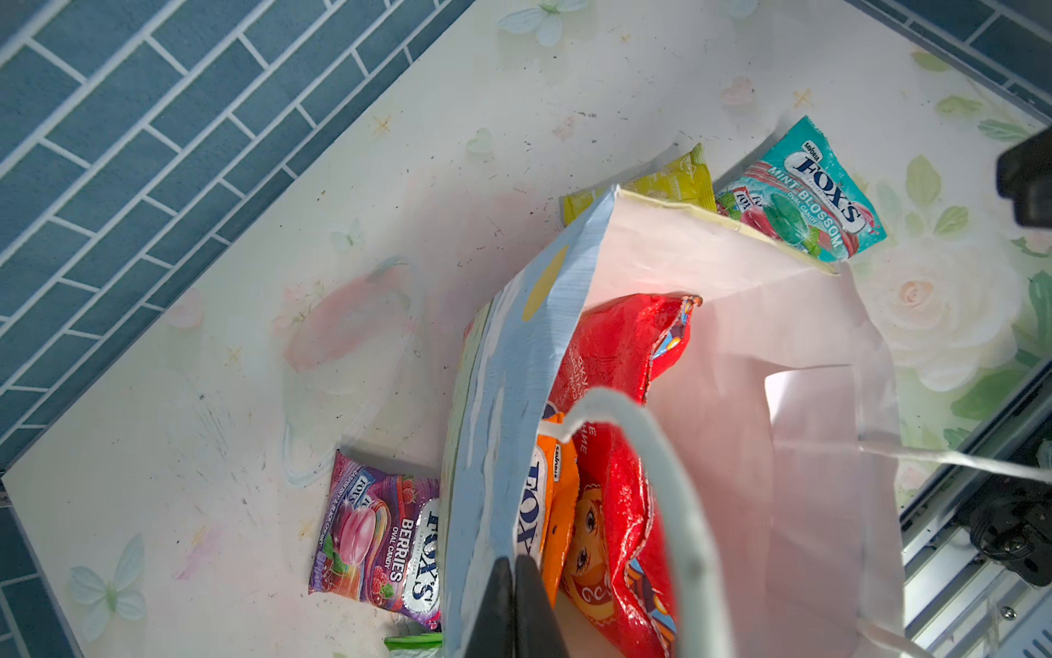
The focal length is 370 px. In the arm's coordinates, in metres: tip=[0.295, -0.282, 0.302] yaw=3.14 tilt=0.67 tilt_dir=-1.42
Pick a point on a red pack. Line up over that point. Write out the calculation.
Red pack: pixel (630, 339)
Going straight down, the gripper lands at: (542, 472)
Error right in the picture ≈ 0.052 m
Error up in the picture ≈ 0.076 m
Picture right, in the arm's axes = (cos(yaw), sin(yaw)) = (cos(3.14), sin(3.14)) = (-1.000, 0.002)
Picture up, in the arm's axes = (-sin(yaw), cos(yaw)) = (-0.002, -1.000)
Move = error right × picture right + error up × picture up = 0.052 × (-1.000, 0.002) + 0.076 × (-0.002, -1.000) = (-0.052, -0.076) m
New position = tip + move = (0.295, -0.282) + (-0.052, -0.076) = (0.243, -0.358) m
Length of the move = √((-0.052)² + (-0.076)²) = 0.092 m
Lined up already (within 0.02 m)? 0.092 ≥ 0.02, so no
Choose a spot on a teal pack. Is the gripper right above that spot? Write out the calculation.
Teal pack: pixel (794, 195)
Going straight down, the gripper lands at: (542, 472)
Error right in the picture ≈ 0.252 m
Error up in the picture ≈ 0.246 m
Picture right, in the arm's axes = (cos(yaw), sin(yaw)) = (cos(3.14), sin(3.14)) = (-1.000, 0.002)
Picture up, in the arm's axes = (-sin(yaw), cos(yaw)) = (-0.002, -1.000)
Move = error right × picture right + error up × picture up = 0.252 × (-1.000, 0.002) + 0.246 × (-0.002, -1.000) = (-0.252, -0.245) m
New position = tip + move = (0.295, -0.282) + (-0.252, -0.245) = (0.043, -0.527) m
Length of the move = √((-0.252)² + (-0.245)²) = 0.351 m
Lined up (within 0.02 m)? 0.351 ≥ 0.02, so no
